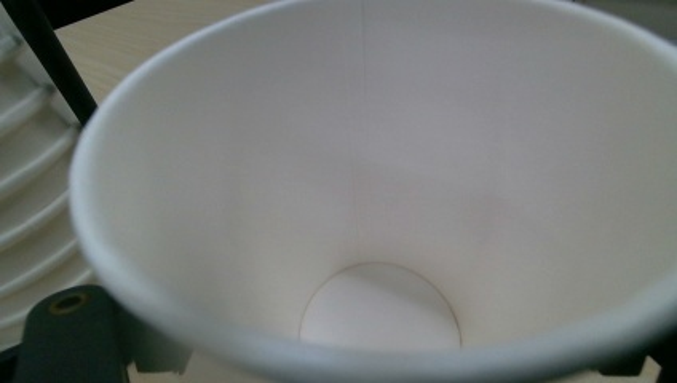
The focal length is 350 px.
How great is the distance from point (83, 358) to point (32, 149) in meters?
0.07

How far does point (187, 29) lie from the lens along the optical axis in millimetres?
383

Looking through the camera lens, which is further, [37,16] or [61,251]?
[61,251]

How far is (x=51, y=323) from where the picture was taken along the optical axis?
2.37 inches

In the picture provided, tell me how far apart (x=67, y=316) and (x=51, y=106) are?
6.7cm

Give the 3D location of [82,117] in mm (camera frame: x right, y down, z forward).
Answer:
(-75, -22, 101)

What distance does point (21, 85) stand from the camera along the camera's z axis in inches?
3.50

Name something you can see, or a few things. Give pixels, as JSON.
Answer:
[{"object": "cup", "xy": [384, 198]}]

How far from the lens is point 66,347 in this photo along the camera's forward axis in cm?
5.6

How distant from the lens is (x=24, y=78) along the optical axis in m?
0.09

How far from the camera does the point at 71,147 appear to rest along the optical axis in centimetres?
10.1

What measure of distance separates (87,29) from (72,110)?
423 millimetres

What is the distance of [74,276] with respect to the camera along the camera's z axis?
0.11 metres

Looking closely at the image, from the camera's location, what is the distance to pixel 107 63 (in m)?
0.34

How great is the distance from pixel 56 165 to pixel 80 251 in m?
0.03

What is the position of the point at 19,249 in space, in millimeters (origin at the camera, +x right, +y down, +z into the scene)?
(-89, 16, 96)
